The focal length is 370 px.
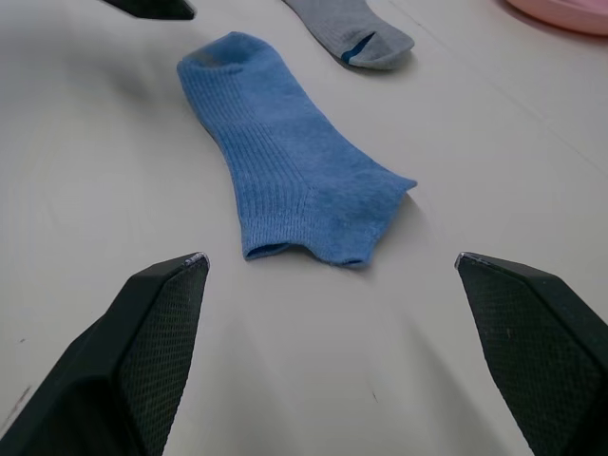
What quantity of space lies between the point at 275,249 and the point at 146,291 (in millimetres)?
111

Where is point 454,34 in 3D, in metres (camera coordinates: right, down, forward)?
(0.146, -0.185, 0.352)

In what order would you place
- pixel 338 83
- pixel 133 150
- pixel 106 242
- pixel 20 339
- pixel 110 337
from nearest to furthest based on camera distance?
pixel 110 337 < pixel 20 339 < pixel 106 242 < pixel 133 150 < pixel 338 83

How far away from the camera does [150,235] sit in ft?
0.591

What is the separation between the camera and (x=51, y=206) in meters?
0.185

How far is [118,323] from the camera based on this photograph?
0.209ft

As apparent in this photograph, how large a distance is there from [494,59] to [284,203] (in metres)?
0.269

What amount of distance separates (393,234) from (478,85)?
0.185 m

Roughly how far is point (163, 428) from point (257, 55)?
0.272 meters

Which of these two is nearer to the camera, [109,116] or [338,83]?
[109,116]

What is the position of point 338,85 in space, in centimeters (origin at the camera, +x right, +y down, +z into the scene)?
(2.7, -10.6, 27.7)

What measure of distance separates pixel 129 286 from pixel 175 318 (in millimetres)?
12

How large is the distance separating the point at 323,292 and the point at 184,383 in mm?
93

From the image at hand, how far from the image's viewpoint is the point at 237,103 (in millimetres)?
246

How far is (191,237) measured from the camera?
7.15 inches

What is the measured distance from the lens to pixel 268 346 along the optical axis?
0.493ft

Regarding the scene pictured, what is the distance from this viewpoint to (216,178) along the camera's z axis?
0.685 ft

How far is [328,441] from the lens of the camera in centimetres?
13.2

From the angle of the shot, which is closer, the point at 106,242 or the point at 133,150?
the point at 106,242

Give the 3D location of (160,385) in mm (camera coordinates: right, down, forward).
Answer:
(-27, 30, 70)

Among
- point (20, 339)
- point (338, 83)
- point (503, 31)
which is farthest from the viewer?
point (503, 31)

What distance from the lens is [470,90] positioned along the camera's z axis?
0.961 ft

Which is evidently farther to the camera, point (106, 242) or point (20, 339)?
point (106, 242)
